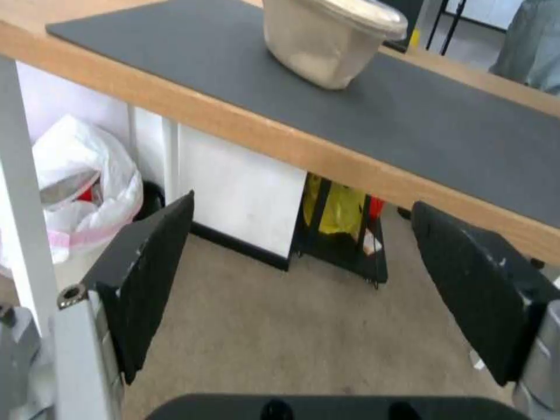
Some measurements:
Input: Tell me how far into the scene the surface at column 314, row 263 sits, measured from the camera. I need it in millimeters. Digits only.
Output: 1300
Input: Guess how far the surface at column 201, row 196 is from the lens. I need it in millimeters. Digits only.
Output: 1178
Input: Tell me the distance from the camera to the surface at column 368, row 75. I need it in millimeters. Digits only.
Output: 392
Input: From where the camera stands, is the surface at column 227, row 168 or the surface at column 515, row 324 closer?
Output: surface at column 515, row 324
Input: Depth reading at the surface at column 438, row 363, in millimeters? Digits only.
Output: 1103
